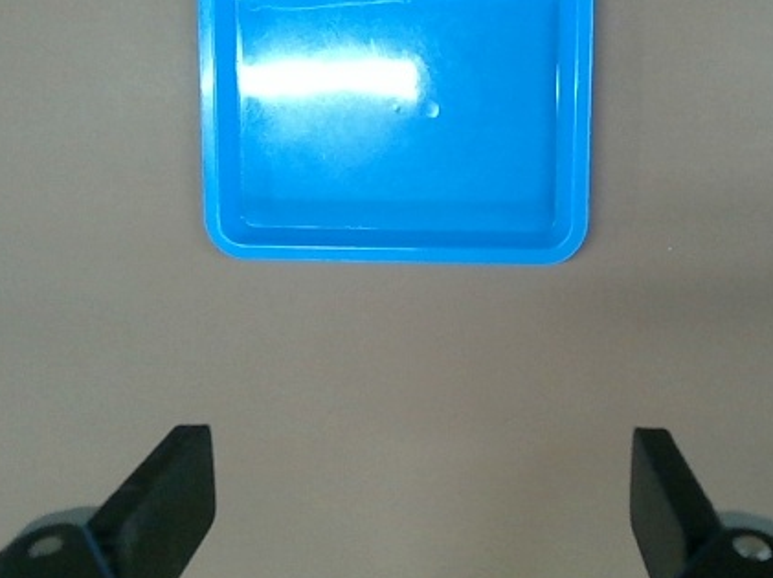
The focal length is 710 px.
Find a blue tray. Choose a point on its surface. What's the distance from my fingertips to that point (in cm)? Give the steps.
Where the fingertips would meet: at (421, 467), depth ~ 16.4 cm
Blue tray: at (397, 94), depth ~ 63.0 cm
Ahead = object depth - fingertip depth = 63.0 - 16.4 = 46.6 cm
Right of the fingertips ~ -5.1 cm
Down from the fingertips ~ -15.4 cm
Distance = sqrt(ahead**2 + right**2 + down**2) = sqrt(46.6**2 + (-5.1)**2 + (-15.4)**2) = 49.3 cm
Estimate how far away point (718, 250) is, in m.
0.634
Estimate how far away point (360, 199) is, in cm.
64.2
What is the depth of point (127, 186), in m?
0.650
